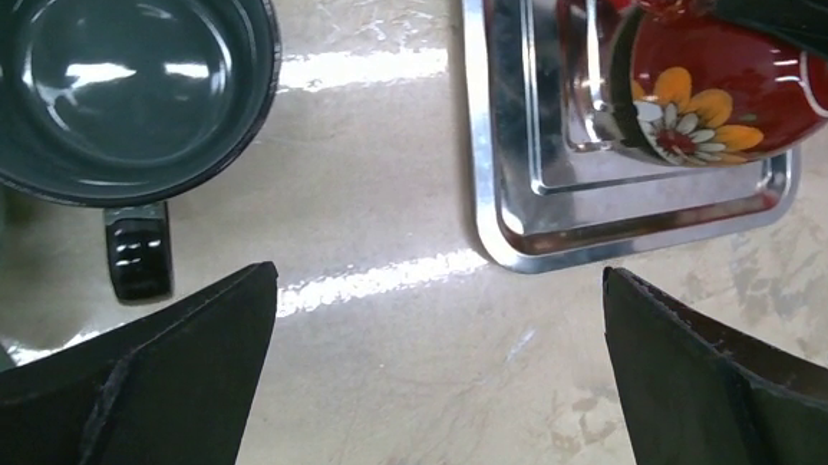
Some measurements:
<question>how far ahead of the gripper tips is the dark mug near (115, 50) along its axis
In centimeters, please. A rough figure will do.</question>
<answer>10 centimeters</answer>
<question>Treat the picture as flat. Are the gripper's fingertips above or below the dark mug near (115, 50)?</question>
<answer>below</answer>
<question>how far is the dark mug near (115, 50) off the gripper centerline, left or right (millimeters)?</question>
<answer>127 millimeters left</answer>
